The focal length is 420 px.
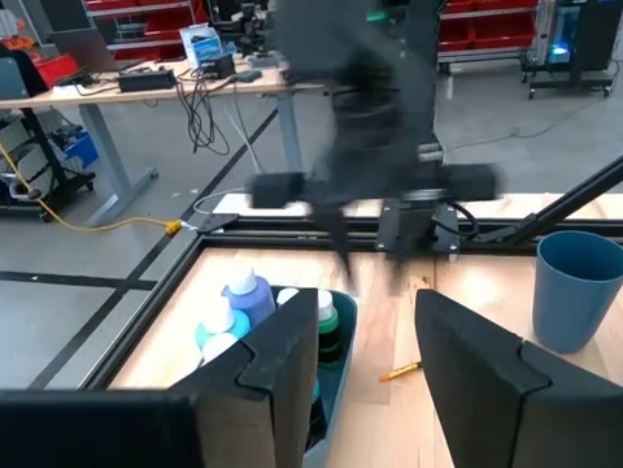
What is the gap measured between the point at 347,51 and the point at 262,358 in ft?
0.68

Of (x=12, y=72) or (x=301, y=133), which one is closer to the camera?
(x=12, y=72)

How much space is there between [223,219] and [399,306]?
1.223ft

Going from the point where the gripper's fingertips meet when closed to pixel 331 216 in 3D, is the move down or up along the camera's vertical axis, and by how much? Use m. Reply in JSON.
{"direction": "up", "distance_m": 0.033}

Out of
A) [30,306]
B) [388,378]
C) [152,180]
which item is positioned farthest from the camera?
[152,180]

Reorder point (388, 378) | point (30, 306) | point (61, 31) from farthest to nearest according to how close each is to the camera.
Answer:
point (61, 31) → point (30, 306) → point (388, 378)

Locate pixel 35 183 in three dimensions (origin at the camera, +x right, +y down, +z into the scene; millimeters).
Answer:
(-1673, -304, 2615)

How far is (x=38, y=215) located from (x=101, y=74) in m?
1.04

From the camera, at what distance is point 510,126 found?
120.85 inches

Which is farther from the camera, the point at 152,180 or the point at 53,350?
the point at 152,180

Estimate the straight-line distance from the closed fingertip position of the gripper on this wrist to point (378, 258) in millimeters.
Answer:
551

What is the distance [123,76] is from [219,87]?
0.51 meters

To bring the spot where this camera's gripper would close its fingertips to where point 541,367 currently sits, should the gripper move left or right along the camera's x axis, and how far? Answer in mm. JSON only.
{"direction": "right", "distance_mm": 20}

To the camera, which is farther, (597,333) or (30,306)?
(30,306)

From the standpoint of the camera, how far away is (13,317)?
6.674 feet

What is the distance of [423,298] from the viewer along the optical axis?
9.8 centimetres

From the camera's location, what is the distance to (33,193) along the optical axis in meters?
2.55

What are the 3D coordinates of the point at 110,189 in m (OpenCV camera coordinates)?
(-1.408, -0.315, 3.017)

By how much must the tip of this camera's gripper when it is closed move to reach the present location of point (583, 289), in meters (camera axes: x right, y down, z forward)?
(0.249, 0.034, 0.284)

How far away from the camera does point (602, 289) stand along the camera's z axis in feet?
1.27

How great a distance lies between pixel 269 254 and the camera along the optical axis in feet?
2.29

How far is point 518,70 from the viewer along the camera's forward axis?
412.9 centimetres

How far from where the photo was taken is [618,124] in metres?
2.87

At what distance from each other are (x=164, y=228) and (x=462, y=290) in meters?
2.25

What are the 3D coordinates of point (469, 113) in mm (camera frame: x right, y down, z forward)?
(1294, -983, 3382)

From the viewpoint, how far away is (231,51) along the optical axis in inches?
86.88

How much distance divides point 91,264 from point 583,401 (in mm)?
2585
